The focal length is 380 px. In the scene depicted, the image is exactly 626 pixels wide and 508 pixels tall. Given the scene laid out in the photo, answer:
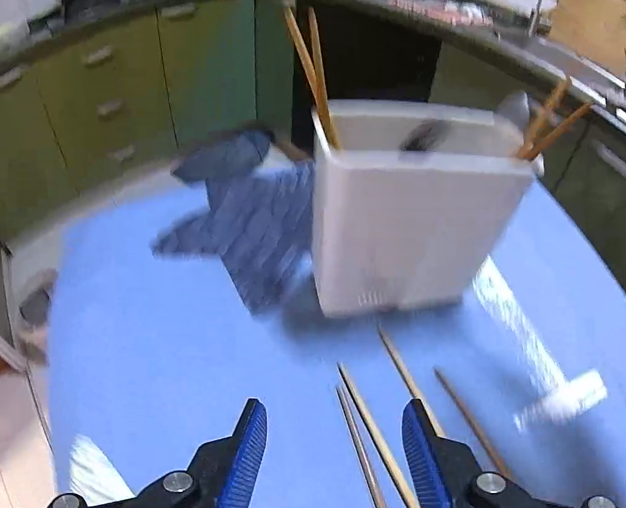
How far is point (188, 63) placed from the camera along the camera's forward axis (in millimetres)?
1354

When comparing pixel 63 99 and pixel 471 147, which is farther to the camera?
pixel 63 99

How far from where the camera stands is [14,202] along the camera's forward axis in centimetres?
118.4

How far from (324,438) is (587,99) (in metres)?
0.80

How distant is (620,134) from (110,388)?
88.8cm

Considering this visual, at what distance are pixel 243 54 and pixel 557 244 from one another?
1499 mm

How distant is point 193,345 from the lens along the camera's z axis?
0.968 feet

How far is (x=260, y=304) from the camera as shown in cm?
32.4

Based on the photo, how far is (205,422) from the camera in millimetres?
253

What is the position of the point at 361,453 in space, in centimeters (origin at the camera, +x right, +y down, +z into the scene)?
(3.3, 13.9, 24.1)

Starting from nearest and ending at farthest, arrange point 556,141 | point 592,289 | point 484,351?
point 484,351 → point 592,289 → point 556,141

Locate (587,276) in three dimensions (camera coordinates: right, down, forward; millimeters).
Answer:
(322, 13, 369)

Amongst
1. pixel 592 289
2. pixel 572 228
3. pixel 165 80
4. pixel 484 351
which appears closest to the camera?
pixel 484 351

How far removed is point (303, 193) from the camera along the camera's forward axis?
42.1 centimetres

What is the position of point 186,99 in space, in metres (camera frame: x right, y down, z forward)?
(-0.529, -0.663, 1.467)

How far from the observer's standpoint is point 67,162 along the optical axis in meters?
1.27

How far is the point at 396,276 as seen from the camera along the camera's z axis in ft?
0.94

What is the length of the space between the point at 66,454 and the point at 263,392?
17.4cm

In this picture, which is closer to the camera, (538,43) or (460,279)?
(460,279)

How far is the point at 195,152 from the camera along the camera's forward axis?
1700mm

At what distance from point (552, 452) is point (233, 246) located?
345 millimetres

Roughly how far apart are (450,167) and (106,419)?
300 millimetres
